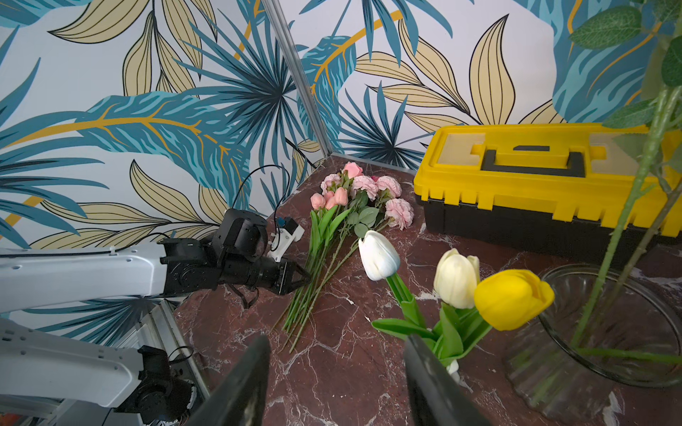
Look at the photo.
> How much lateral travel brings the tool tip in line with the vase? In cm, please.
Right: 25.4 cm
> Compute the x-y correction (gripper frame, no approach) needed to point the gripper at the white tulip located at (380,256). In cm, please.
Right: 4.0 cm / down: 4.6 cm
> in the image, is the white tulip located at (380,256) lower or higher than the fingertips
Higher
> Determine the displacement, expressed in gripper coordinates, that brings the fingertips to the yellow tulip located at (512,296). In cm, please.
Right: 11.4 cm / down: 2.9 cm / forward: 5.4 cm
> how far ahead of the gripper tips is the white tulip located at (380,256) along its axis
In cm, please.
11.7 cm
